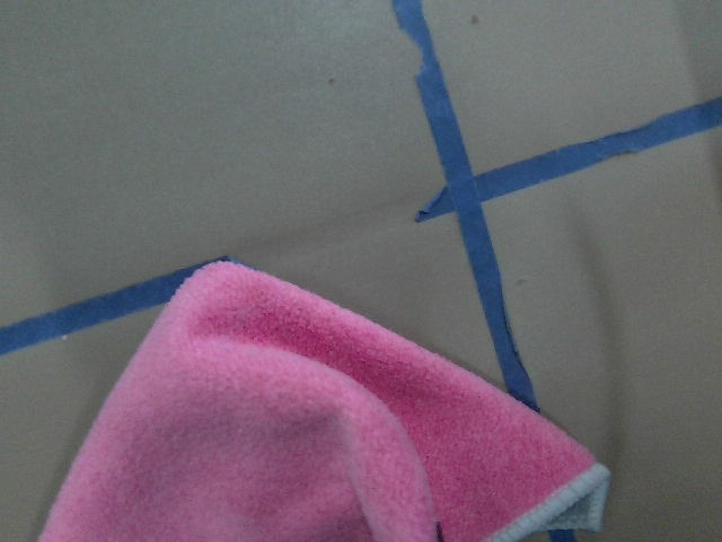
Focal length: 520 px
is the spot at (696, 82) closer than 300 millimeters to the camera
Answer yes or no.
Yes
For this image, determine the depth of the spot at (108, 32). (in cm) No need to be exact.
18 centimeters
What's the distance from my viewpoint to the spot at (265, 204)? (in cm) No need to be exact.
19 centimeters
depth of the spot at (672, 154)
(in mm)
191 millimeters
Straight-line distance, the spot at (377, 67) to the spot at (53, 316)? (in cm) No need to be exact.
15 centimeters
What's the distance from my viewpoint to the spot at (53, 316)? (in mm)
190 millimeters
